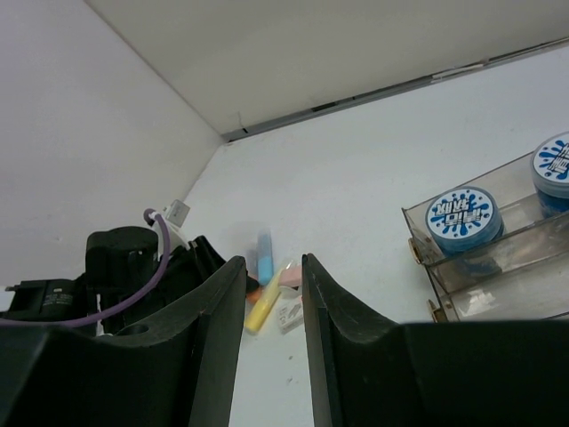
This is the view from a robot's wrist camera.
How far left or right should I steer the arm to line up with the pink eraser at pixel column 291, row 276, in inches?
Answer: 0.5in right.
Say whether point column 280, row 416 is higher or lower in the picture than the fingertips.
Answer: Lower.
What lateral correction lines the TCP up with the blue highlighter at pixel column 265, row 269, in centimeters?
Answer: 2.6cm left.
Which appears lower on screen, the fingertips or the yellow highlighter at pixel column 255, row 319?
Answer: The yellow highlighter at pixel column 255, row 319.
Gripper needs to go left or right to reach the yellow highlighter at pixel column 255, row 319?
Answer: Left.
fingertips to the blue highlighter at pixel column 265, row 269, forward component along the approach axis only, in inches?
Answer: 8.0in.
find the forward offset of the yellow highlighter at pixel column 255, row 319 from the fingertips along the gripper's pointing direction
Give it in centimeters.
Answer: 12.2cm.
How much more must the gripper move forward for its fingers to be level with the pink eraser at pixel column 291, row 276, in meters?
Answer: 0.159m.
